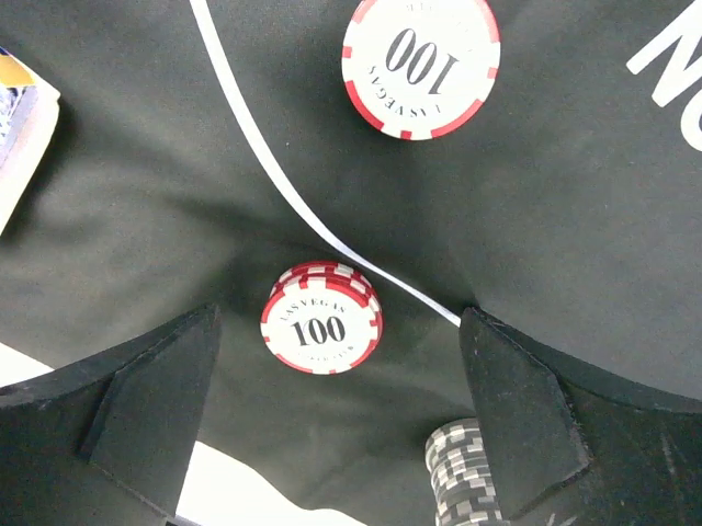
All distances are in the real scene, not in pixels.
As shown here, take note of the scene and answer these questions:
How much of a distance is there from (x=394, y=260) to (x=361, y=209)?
0.070ft

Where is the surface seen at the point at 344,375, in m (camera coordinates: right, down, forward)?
(-0.002, 0.046, 0.175)

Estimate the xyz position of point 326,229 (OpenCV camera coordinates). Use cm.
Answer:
(-0.7, -1.0, 14.2)

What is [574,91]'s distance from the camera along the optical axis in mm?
117

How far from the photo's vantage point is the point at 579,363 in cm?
9.5

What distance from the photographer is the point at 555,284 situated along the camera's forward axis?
5.84 inches

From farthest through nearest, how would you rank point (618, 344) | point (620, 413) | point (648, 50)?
point (618, 344) → point (648, 50) → point (620, 413)

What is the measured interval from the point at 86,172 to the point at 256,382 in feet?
0.331

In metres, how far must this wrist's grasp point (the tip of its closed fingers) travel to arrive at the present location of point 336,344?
0.010

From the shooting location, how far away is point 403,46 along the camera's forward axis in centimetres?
10.8

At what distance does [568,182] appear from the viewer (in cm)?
13.0

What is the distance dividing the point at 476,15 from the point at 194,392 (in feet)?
0.411

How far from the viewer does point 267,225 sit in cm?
14.2

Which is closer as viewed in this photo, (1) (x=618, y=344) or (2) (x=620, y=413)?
(2) (x=620, y=413)

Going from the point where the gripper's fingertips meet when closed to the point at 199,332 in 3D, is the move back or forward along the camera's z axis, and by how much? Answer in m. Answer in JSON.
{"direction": "back", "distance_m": 0.022}

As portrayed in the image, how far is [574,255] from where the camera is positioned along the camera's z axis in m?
0.143

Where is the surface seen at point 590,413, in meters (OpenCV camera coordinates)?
(0.040, 0.025, 0.071)

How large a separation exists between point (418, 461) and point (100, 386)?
0.162m

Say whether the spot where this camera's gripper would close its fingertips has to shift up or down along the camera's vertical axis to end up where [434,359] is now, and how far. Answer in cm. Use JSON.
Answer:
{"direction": "down", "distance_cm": 2.0}

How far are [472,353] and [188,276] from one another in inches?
3.97

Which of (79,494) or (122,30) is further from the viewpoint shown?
(122,30)

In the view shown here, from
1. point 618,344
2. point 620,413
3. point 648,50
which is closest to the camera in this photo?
point 620,413

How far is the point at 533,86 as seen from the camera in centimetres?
11.7

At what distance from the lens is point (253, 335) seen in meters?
0.167

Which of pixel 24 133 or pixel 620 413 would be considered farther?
pixel 24 133

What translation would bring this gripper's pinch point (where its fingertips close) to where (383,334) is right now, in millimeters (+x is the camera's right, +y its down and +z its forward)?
(16, 9, 14)

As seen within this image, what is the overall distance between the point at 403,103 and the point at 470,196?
1.46 inches
